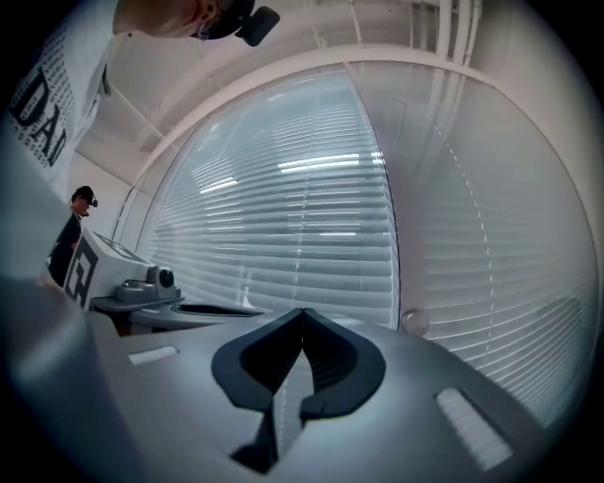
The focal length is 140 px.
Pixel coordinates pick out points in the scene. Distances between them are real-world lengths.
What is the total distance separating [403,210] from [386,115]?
1.095 feet

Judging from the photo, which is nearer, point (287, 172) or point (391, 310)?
point (391, 310)

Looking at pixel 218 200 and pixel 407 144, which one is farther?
pixel 218 200

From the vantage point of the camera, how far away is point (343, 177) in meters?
0.285

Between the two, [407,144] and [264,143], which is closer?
[407,144]

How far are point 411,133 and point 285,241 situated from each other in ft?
1.401

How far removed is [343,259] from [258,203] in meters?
0.237

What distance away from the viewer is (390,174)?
0.254 m

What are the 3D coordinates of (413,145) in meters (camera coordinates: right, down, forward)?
(0.269, -0.225, 0.258)

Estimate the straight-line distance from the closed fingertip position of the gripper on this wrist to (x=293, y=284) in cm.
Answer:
14.7

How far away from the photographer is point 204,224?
378mm

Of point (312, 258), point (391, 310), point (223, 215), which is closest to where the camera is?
point (391, 310)

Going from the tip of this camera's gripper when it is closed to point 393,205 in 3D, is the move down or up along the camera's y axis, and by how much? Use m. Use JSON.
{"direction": "up", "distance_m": 0.114}

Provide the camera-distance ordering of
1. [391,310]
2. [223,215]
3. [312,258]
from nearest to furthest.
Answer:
[391,310]
[312,258]
[223,215]

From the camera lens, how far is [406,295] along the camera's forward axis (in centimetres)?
18.3

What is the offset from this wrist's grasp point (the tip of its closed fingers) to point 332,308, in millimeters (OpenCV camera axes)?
(55, 60, 109)

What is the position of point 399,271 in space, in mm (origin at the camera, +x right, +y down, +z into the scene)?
(153, 52, 198)

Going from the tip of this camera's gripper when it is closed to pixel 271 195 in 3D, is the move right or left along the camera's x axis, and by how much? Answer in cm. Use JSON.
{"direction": "left", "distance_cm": 6.8}

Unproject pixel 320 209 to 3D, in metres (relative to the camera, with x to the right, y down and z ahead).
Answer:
(0.035, -0.056, 0.279)

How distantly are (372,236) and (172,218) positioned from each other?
708 mm

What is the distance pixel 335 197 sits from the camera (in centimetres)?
27.8

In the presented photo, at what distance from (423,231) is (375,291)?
0.134m

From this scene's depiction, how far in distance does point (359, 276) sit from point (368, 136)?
344mm

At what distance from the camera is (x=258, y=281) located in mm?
273

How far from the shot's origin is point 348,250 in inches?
9.43

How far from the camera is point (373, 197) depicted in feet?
0.831

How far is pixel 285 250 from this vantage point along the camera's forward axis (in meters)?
0.276
